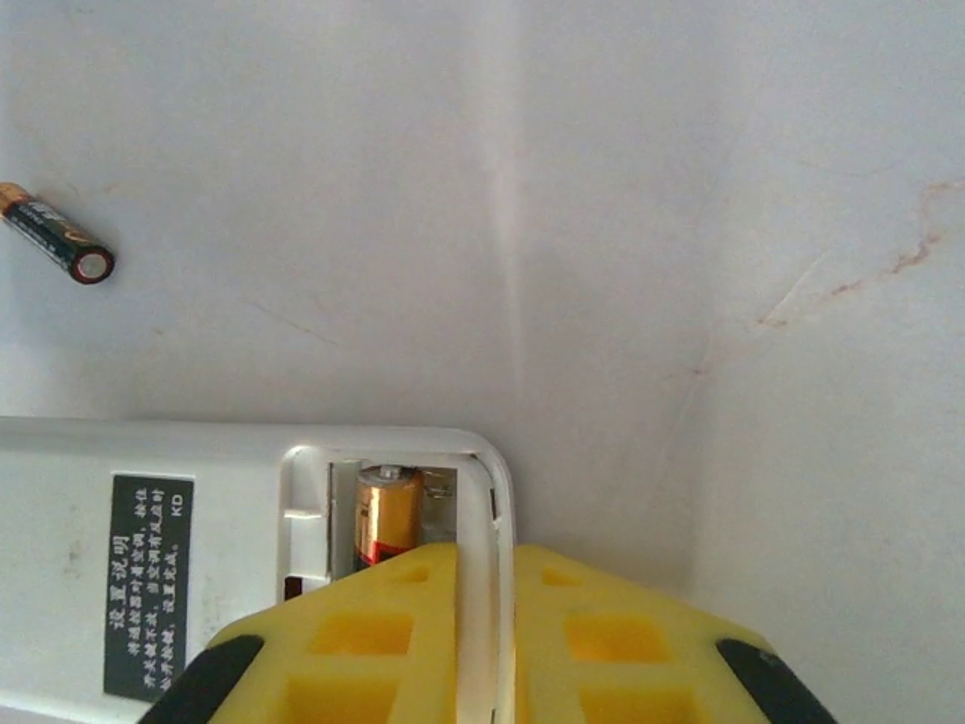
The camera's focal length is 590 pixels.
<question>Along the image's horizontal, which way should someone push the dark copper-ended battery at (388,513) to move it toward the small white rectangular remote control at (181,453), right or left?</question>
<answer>left</answer>
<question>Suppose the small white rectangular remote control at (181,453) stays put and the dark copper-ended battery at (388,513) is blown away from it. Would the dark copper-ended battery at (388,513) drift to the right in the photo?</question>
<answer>yes</answer>
